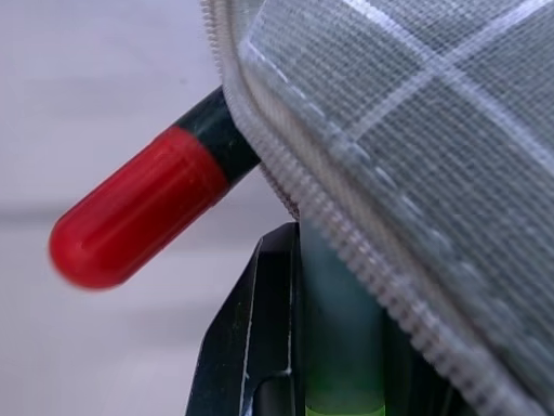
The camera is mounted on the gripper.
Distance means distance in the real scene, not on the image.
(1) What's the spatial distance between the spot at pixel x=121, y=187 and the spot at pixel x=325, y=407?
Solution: About 54 millimeters.
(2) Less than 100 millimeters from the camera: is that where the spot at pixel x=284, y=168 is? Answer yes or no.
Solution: Yes.
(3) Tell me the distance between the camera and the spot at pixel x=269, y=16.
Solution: About 61 millimeters.
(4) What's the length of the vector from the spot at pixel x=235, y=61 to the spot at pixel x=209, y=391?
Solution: About 47 millimeters.
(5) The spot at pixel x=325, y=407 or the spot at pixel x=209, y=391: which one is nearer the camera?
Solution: The spot at pixel x=209, y=391.
